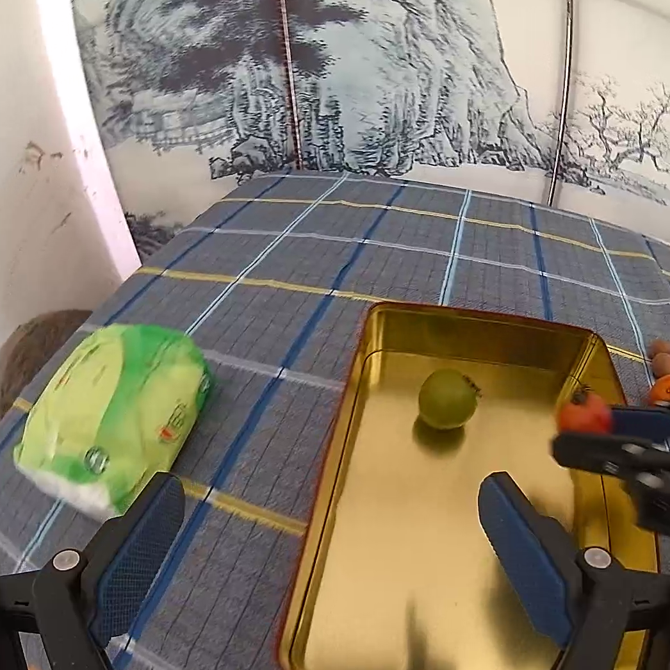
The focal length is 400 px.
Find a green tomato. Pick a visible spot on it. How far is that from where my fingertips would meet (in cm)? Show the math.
Where the fingertips would meet: at (331, 470), depth ≈ 13.1 cm
Green tomato: at (447, 398), depth ≈ 23.8 cm
Ahead = object depth - fingertip depth = 23.8 - 13.1 = 10.7 cm
Right of the fingertips ≈ 7.2 cm
Down from the fingertips ≈ -1.5 cm
Total distance = sqrt(ahead^2 + right^2 + down^2) = sqrt(10.7^2 + 7.2^2 + (-1.5)^2) = 13.0 cm
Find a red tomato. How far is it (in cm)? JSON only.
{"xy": [585, 413], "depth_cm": 16.5}
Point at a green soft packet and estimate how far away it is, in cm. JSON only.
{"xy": [117, 410], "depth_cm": 21.0}
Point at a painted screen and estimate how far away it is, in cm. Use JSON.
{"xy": [399, 61], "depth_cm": 51.8}
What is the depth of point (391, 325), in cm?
28.7
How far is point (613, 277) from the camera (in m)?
0.385
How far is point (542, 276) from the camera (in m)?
0.383
